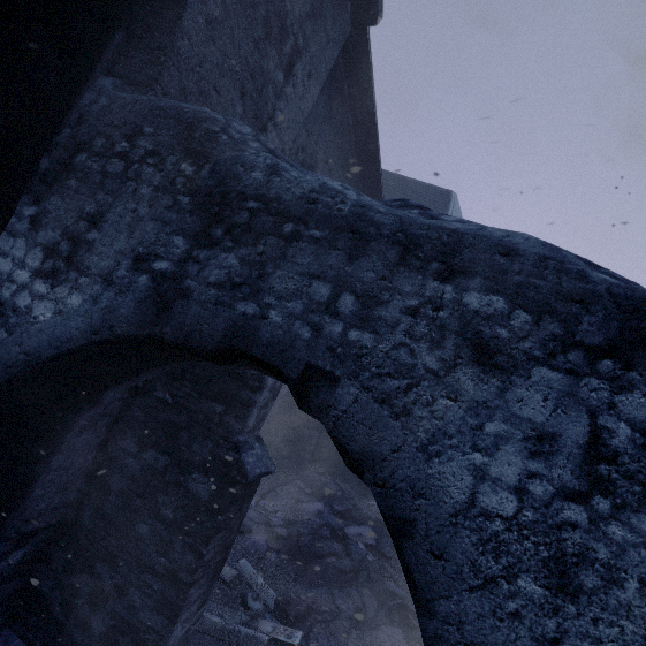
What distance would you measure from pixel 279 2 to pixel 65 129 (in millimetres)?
2205

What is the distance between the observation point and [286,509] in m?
7.42

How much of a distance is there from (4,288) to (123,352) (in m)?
0.83

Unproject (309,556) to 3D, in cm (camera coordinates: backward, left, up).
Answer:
(-547, 20, -349)

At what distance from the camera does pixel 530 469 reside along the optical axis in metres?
1.26

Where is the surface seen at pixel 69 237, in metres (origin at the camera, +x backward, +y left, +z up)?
(-2.14, 1.47, 0.49)

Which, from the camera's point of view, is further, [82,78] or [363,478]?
[82,78]

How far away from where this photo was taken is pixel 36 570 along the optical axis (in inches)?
126

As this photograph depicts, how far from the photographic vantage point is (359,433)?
1.42m

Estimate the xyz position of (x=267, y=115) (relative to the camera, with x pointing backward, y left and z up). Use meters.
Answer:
(-3.74, 0.56, 2.09)

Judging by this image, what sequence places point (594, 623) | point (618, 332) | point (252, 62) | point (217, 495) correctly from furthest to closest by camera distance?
point (252, 62)
point (217, 495)
point (618, 332)
point (594, 623)

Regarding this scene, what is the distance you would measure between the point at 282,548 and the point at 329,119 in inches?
263

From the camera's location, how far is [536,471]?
1.25 meters

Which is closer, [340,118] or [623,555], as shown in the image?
[623,555]

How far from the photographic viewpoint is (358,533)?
713 centimetres

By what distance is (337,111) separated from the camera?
596 cm

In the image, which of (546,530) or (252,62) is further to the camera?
(252,62)

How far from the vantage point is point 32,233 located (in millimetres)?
2227

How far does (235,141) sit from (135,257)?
0.85 meters

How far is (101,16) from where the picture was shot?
2344mm

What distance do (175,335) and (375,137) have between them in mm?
6009

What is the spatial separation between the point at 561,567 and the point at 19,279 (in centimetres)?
291

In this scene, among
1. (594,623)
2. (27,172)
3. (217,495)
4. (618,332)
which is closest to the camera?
(594,623)
